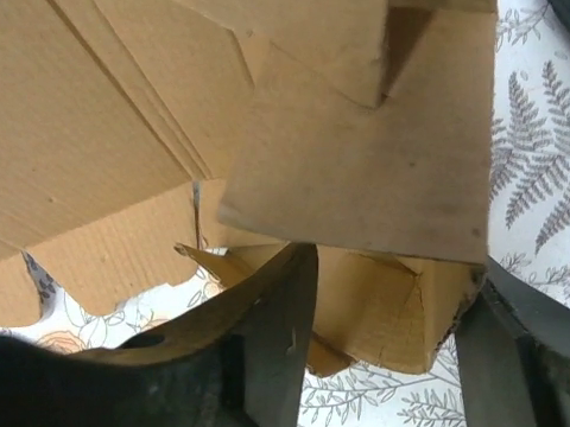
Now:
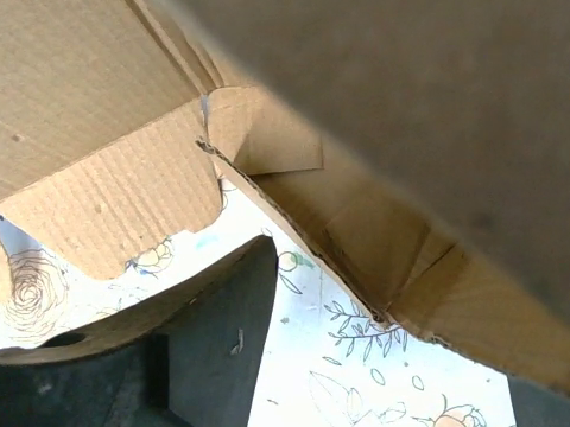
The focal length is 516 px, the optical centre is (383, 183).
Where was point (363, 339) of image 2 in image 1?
[326, 408]
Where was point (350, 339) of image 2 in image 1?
[315, 408]
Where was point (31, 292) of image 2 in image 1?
hidden
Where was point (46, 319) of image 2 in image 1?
hidden
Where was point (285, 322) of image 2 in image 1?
hidden
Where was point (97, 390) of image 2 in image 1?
on the gripper
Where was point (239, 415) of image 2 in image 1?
on the gripper
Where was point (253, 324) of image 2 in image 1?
on the gripper
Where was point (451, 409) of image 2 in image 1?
out of view
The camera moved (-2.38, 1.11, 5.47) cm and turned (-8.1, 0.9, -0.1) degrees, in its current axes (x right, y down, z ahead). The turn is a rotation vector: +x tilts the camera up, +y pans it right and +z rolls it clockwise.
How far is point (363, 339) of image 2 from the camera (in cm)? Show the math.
Same point in image 1: (326, 408)
Lens distortion: small
Corrected for the turn = (326, 408) rotated by (8.1, -0.9, 0.1) degrees = (320, 326)
Disparity in x = 320 − 363 = -43 px
Pixels from centre = 320 − 383 = -63 px
Depth = (focal length × move right − pixels from centre × move ahead) ÷ disparity = (516 × (-2.38) − (-63) × 5.47) ÷ (-43) = (-1228.08 − (-344.61)) ÷ (-43) = -883.47 ÷ (-43) = 20.5 cm
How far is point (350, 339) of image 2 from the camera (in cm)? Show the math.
Same point in image 1: (315, 408)
Lens distortion: small
Corrected for the turn = (315, 408) rotated by (8.1, -0.9, 0.1) degrees = (310, 326)
Disparity in x = 310 − 350 = -40 px
Pixels from centre = 310 − 383 = -73 px
Depth = (focal length × move right − pixels from centre × move ahead) ÷ disparity = (516 × (-2.38) − (-73) × 5.47) ÷ (-40) = (-1228.08 − (-399.31)) ÷ (-40) = -828.77 ÷ (-40) = 20.7 cm
